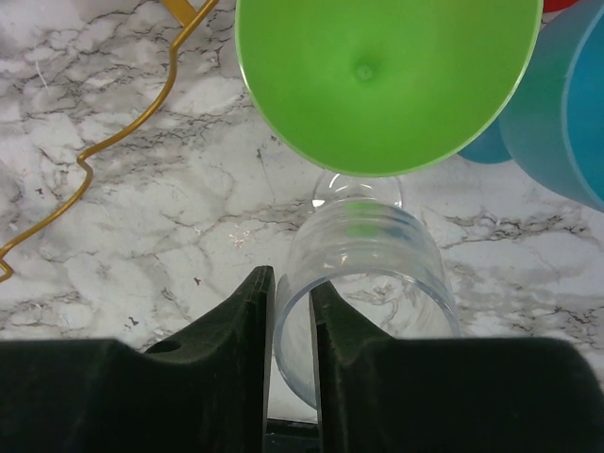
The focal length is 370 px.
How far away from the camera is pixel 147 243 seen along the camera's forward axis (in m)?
0.31

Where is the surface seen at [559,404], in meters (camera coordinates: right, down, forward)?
(0.021, 0.014, 0.030)

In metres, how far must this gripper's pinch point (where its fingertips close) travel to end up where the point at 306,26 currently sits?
0.11

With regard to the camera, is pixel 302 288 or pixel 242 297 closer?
pixel 242 297

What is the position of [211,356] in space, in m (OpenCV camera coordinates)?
(-0.017, 0.024, 0.069)

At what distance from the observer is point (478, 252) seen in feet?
0.93

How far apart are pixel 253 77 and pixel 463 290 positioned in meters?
0.25

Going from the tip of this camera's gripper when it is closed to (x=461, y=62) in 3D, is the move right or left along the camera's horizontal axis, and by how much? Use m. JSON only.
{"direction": "right", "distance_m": 0.057}

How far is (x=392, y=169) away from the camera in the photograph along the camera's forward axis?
113mm

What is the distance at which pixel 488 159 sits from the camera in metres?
0.26

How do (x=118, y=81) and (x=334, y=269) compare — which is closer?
(x=334, y=269)

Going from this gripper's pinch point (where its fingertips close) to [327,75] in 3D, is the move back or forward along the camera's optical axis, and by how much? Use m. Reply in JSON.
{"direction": "forward", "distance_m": 0.032}

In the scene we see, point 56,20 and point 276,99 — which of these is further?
point 56,20

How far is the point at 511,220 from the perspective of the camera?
0.900 feet

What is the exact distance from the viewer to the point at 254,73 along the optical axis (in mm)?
113

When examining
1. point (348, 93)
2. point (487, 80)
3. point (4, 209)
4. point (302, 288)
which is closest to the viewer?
point (487, 80)

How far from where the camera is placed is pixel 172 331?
33.7 centimetres

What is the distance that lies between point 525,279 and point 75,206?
372 millimetres

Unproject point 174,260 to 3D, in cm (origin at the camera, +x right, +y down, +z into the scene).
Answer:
(-11.2, 2.7, 31.5)

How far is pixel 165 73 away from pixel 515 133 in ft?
0.79

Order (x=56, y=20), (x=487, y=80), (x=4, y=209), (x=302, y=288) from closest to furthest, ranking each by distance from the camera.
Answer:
(x=487, y=80), (x=302, y=288), (x=56, y=20), (x=4, y=209)

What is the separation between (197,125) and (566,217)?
0.28 metres

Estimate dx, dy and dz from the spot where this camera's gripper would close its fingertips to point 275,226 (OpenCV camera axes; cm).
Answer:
(-1.8, -2.2, 14.7)

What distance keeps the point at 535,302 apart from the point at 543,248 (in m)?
0.04

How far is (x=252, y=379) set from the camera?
113 millimetres

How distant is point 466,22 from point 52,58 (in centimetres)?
29.8

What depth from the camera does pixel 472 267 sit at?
0.945 ft
